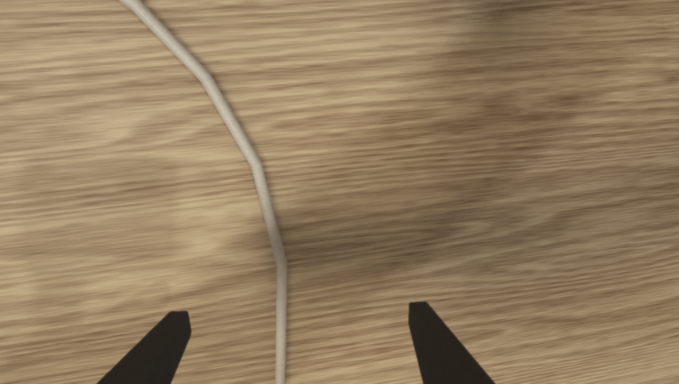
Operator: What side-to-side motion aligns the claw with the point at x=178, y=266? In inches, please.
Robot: About 1.8 in to the left, I think.
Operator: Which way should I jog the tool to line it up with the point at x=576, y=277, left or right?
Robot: Confirmed: right.
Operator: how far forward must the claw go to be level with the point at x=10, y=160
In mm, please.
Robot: Roughly 44 mm ahead of the tips.
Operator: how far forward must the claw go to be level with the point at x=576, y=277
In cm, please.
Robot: I'd say 7.3 cm.
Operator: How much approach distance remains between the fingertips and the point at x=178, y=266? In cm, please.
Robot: Estimated 4.8 cm.
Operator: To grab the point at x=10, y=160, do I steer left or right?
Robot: It's left for the point at x=10, y=160.
